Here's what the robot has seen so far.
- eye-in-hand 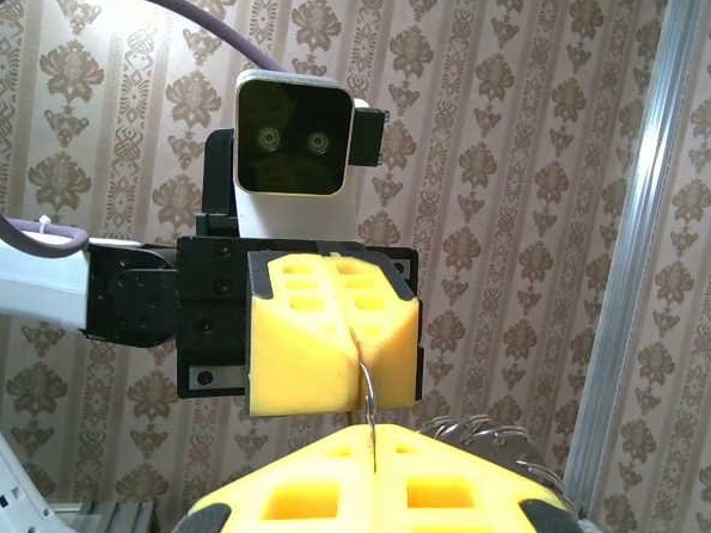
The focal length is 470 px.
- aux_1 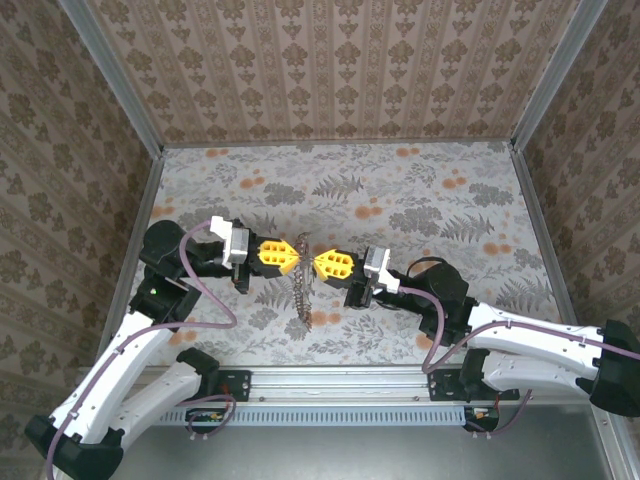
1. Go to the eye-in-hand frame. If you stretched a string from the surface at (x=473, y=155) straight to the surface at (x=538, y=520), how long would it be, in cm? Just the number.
71.6
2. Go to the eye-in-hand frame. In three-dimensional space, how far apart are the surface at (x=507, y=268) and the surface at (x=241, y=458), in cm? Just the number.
50.9
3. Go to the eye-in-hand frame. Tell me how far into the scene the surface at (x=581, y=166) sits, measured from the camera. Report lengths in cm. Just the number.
77.7
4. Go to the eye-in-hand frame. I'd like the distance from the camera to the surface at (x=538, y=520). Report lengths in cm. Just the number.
5.8
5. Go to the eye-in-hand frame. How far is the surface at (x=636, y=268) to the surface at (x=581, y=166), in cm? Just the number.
20.3
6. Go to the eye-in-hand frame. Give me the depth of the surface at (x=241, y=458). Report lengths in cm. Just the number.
68.6
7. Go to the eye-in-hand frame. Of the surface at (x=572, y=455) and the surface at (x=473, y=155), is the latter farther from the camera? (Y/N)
N
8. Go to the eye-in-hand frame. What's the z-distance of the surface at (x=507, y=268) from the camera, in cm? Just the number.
76.4
